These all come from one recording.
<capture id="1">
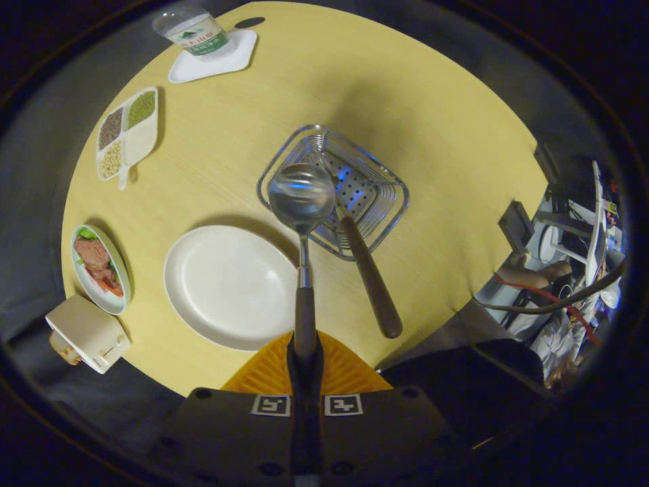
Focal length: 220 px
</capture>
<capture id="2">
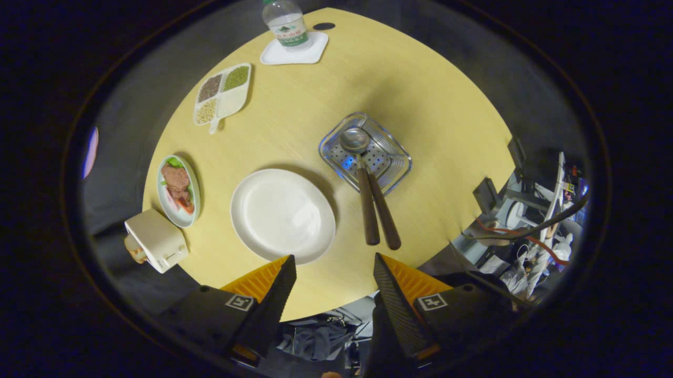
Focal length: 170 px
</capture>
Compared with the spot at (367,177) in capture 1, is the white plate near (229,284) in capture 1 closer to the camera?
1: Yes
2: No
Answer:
2
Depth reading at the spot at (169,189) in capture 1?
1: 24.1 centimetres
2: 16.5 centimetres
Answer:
1
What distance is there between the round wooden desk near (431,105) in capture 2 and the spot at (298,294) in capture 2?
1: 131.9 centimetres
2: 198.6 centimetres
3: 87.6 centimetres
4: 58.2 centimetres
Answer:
4
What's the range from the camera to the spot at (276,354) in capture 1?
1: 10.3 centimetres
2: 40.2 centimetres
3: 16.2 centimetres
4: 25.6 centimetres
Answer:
1
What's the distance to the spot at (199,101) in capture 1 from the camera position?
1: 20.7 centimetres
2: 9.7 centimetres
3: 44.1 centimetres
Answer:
1
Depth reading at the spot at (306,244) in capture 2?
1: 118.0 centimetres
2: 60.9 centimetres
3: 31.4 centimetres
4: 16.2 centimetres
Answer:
3
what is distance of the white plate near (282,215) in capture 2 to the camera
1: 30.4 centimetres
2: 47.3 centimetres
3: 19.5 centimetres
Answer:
1
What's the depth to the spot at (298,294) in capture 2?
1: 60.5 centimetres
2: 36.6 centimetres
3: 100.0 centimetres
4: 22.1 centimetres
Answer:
2
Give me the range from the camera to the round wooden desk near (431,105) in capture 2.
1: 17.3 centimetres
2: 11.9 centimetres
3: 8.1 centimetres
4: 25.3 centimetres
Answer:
4
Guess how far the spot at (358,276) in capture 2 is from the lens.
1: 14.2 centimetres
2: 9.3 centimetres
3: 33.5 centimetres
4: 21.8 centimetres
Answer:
3
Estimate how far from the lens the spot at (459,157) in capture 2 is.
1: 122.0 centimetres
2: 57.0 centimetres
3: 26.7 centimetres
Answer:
3
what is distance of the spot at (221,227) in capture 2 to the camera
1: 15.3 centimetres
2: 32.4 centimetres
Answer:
2
